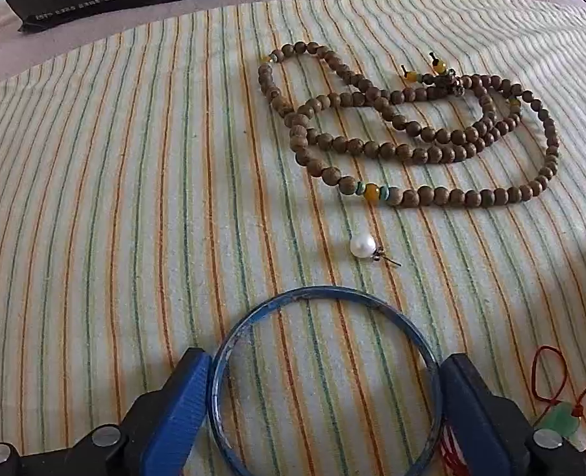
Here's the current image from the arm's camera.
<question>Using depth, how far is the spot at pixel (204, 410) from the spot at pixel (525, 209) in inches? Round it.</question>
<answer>5</answer>
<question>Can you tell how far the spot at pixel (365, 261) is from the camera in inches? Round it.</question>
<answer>5</answer>
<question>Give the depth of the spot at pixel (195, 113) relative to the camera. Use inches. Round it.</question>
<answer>7</answer>
